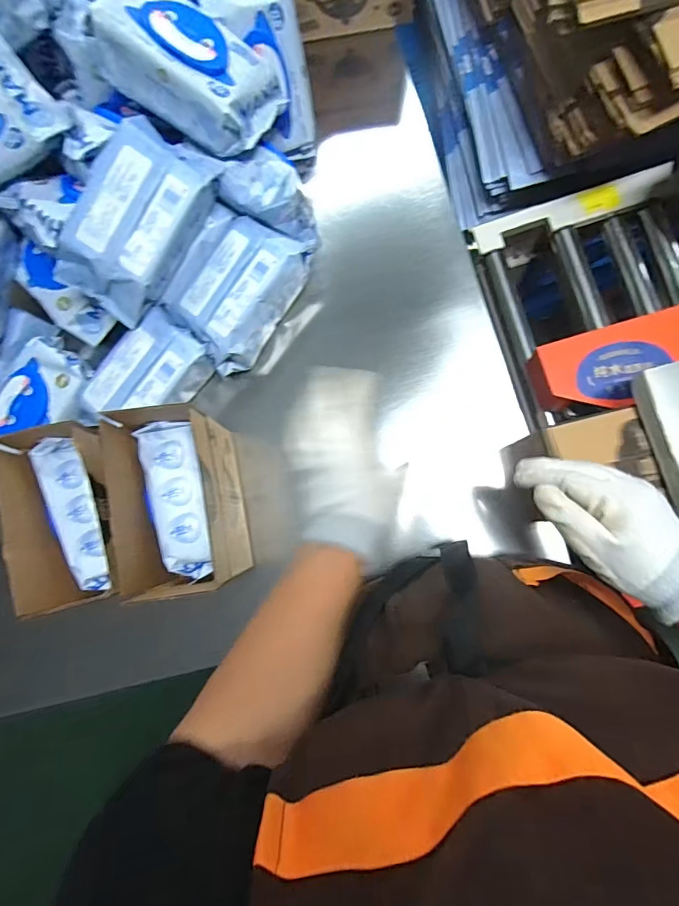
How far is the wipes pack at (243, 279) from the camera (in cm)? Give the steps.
Edges: (294, 241), (217, 372)
Real span ~ 20.0 cm
Apparent span = sqrt((294 - 217)**2 + (372 - 241)**2) = 152 px
Focal length ~ 460 px
Depth = focal length * real span / apparent span = 460 * 20.0 / 152 = 60.5 cm
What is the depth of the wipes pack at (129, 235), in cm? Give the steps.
Edges: (174, 146), (87, 295)
Real span ~ 20.5 cm
Apparent span = sqrt((174 - 87)**2 + (295 - 146)**2) = 173 px
Depth = focal length * real span / apparent span = 460 * 20.5 / 173 = 54.5 cm
